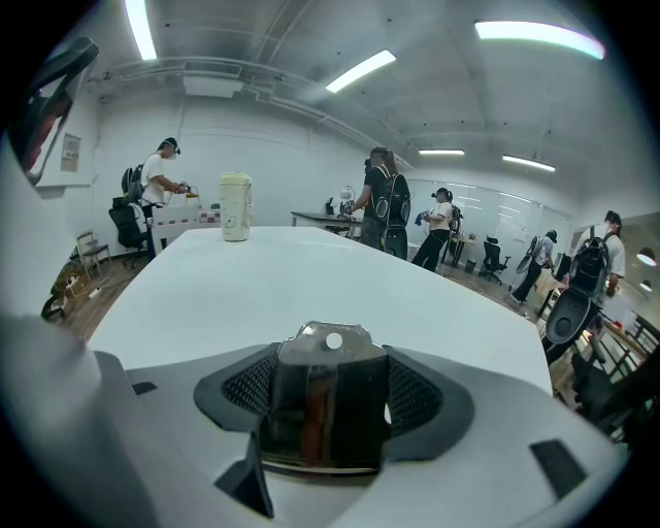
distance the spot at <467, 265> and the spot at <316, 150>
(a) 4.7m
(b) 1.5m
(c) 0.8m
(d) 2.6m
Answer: a
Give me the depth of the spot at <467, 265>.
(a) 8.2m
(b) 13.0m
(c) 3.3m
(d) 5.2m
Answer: c
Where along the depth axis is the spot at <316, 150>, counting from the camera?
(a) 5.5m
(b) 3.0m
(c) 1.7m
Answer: b
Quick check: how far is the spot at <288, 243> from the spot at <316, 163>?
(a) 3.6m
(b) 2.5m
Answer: a
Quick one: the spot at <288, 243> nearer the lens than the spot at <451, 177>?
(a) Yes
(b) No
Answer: a
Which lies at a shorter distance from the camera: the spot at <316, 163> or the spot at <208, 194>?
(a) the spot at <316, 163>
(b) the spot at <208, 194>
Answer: b
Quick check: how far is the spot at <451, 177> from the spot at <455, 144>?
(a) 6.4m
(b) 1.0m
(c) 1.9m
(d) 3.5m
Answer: b
